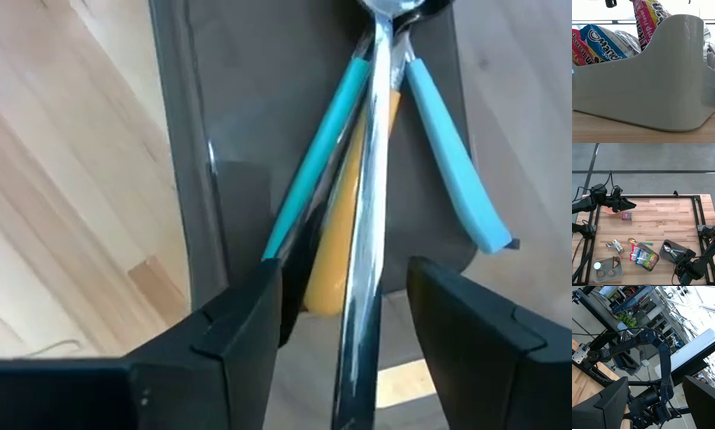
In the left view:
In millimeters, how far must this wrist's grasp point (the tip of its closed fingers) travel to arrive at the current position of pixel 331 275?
37

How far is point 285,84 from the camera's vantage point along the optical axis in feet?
0.543

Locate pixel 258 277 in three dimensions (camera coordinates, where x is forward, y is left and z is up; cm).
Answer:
(9.3, 0.6, -1.5)

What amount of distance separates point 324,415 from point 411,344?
0.051 metres

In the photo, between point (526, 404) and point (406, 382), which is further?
point (406, 382)

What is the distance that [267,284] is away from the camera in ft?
0.289

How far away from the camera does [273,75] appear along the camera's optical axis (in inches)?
6.48

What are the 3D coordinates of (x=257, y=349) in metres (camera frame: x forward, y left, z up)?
(0.078, 0.005, -0.026)

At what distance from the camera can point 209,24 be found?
0.160 meters

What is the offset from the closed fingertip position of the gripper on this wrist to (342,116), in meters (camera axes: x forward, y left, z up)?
(0.044, -0.003, 0.056)

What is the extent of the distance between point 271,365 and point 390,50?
0.394 ft

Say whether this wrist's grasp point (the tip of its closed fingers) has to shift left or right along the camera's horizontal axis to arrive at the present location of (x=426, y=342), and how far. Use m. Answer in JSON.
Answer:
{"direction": "right", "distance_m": 0.018}

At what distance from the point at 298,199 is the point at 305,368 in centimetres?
7.5

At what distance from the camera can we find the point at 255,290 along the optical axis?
85 millimetres

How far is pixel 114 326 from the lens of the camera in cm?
16.0

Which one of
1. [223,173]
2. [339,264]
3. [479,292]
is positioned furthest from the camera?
[223,173]

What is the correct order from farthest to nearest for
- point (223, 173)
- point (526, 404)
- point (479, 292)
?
point (223, 173) → point (479, 292) → point (526, 404)

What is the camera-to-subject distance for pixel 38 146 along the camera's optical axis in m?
0.153

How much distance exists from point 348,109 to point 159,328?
4.58 inches

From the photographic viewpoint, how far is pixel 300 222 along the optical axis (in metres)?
0.153

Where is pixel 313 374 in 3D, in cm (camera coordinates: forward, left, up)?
(17.1, -1.2, -7.0)

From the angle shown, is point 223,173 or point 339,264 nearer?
point 339,264

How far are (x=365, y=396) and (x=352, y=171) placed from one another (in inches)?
3.13

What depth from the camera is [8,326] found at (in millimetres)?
155

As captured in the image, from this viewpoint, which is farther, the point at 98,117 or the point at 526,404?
the point at 98,117

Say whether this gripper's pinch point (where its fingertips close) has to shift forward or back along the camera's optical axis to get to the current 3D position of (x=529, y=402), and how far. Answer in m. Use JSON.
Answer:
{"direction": "back", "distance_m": 0.050}

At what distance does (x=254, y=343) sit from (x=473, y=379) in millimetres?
45
